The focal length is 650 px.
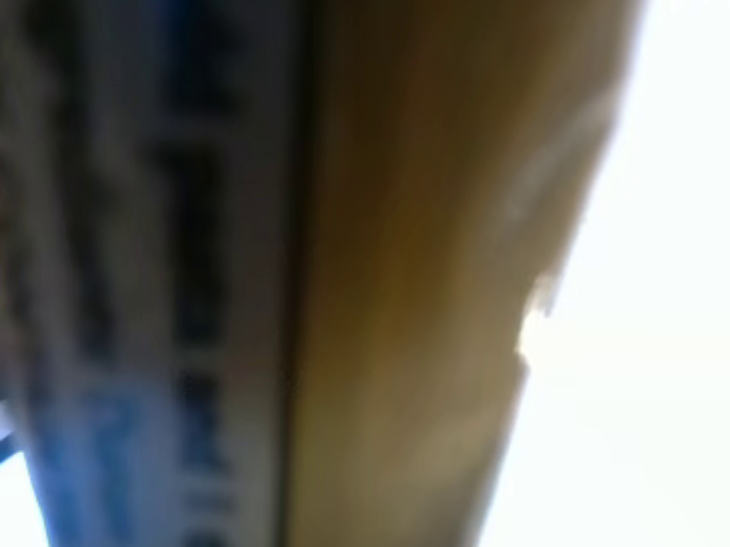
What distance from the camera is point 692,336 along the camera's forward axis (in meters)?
0.232

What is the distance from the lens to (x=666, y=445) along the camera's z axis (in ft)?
0.804

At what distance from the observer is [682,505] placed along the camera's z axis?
0.252 meters

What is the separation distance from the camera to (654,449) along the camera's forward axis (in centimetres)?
24.6

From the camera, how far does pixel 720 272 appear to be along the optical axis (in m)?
0.225

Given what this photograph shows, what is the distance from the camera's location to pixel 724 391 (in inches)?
9.39
